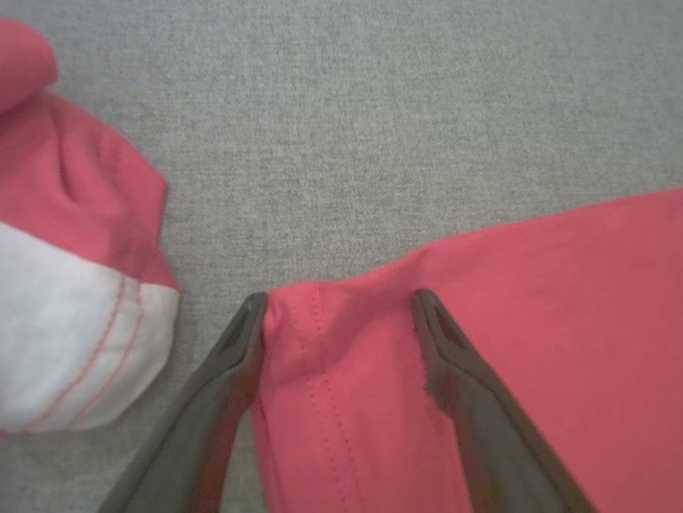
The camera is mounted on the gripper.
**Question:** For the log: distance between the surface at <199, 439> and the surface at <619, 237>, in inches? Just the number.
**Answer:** 5.3

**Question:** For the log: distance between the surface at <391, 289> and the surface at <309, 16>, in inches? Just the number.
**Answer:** 4.1

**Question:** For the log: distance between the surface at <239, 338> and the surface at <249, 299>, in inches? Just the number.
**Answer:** 0.5

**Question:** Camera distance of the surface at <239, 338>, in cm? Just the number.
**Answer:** 8.6

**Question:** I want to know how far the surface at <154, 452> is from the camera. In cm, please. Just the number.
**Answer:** 5.9

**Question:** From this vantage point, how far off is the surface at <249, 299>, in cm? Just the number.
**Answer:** 9.6

